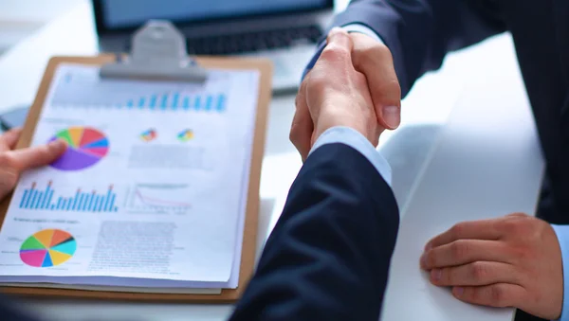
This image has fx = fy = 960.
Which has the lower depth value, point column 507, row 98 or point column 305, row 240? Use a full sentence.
Checking point column 507, row 98 against point column 305, row 240, the one with less depth is point column 305, row 240.
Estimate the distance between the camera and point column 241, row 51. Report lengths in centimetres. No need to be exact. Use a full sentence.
Along the camera's viewing axis, point column 241, row 51 is 125 centimeters out.
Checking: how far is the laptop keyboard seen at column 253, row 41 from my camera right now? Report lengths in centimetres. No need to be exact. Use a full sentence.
Along the camera's viewing axis, the laptop keyboard seen at column 253, row 41 is 126 centimeters out.
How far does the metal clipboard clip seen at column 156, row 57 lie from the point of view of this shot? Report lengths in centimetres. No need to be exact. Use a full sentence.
Measured from the camera, the metal clipboard clip seen at column 156, row 57 is 110 centimeters away.
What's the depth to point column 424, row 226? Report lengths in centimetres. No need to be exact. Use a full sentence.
Along the camera's viewing axis, point column 424, row 226 is 97 centimeters out.
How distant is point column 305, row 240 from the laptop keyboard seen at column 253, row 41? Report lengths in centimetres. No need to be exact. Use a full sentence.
The direct distance between the laptop keyboard seen at column 253, row 41 and point column 305, row 240 works out to 55 centimeters.
